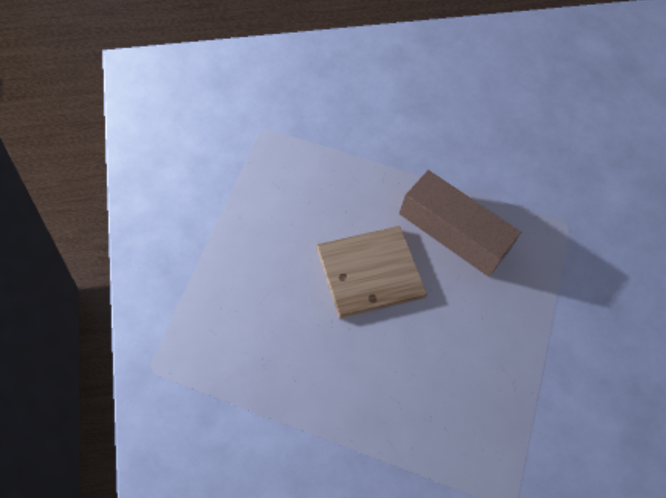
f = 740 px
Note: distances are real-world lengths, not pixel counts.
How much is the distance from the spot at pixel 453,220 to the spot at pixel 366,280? Around 5 inches
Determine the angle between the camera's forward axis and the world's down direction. Around 27°
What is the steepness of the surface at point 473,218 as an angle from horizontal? Around 0°
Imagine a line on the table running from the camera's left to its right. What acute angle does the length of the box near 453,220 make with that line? Around 38°
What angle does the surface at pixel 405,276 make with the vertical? Around 90°
